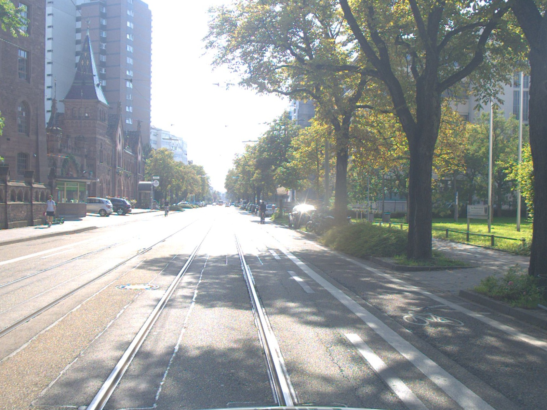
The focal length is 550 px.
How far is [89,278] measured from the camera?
1108 centimetres

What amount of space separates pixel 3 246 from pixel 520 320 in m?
17.4

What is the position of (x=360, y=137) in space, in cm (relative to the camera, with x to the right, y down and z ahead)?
(375, -276, 2379)

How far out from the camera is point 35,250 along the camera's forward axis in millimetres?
18004

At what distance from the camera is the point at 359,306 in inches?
338

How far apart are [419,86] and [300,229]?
60.5ft

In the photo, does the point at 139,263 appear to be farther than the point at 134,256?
No

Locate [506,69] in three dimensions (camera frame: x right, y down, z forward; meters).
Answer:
(6.36, -3.51, 15.11)

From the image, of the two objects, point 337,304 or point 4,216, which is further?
point 4,216

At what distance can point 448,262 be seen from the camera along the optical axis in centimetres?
1470

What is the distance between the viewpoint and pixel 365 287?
1063 centimetres

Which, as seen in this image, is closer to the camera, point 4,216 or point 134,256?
point 134,256

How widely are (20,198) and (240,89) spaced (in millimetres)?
13370

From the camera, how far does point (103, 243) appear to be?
68.8 ft

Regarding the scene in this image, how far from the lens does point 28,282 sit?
1044 cm

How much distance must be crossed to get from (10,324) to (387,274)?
349 inches

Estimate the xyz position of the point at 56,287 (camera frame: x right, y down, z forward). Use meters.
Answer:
(-3.86, 1.41, 9.81)

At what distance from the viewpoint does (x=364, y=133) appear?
24.8 metres

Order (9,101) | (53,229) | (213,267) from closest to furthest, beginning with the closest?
(213,267) < (53,229) < (9,101)

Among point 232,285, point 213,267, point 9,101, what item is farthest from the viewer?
point 9,101

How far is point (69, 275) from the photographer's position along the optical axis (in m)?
11.5

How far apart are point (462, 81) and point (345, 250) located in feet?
22.7

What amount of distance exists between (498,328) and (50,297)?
669 centimetres
